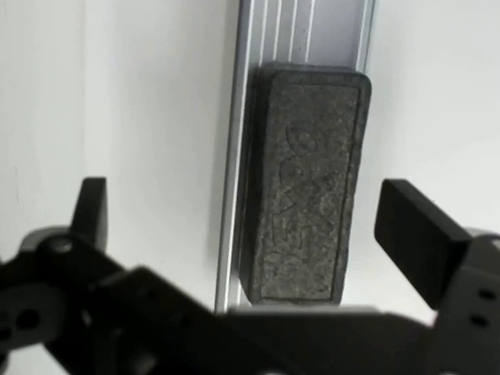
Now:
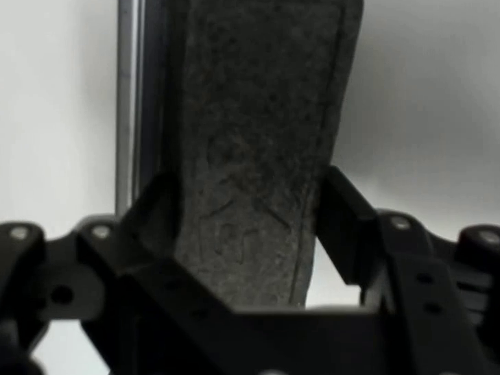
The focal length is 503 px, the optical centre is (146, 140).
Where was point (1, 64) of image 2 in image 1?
[102, 133]
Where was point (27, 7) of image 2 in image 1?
[130, 90]
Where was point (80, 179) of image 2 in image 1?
[166, 218]
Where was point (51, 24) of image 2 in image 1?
[150, 101]
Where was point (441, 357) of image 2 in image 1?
on the gripper
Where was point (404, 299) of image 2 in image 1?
on the gripper
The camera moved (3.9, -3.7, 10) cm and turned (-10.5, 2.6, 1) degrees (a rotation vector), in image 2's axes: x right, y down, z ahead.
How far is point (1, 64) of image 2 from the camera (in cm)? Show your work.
Same point in image 1: (102, 133)
Lens distortion: small
Corrected for the turn = (102, 133) rotated by (10.5, -2.6, -1) degrees = (77, 40)
Disparity in x = 77 - 1 = 76 px
Pixels from centre = 77 - 146 = -69 px
Depth = (focal length · move right - pixels from centre · move ahead) / disparity = (503 · 3.9 - (-69) · 10) / 76 = (1961.7 - (-690)) / 76 = 2651.7 / 76 = 34.9 cm
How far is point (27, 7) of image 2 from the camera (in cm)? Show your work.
Same point in image 1: (130, 90)
Lens distortion: small
Corrected for the turn = (130, 90) rotated by (10.5, -2.6, -1) degrees = (104, -6)
Disparity in x = 104 - 27 = 77 px
Pixels from centre = 104 - 146 = -42 px
Depth = (focal length · move right - pixels from centre · move ahead) / disparity = (503 · 3.9 - (-42) · 10) / 77 = (1961.7 - (-420)) / 77 = 2381.7 / 77 = 30.9 cm
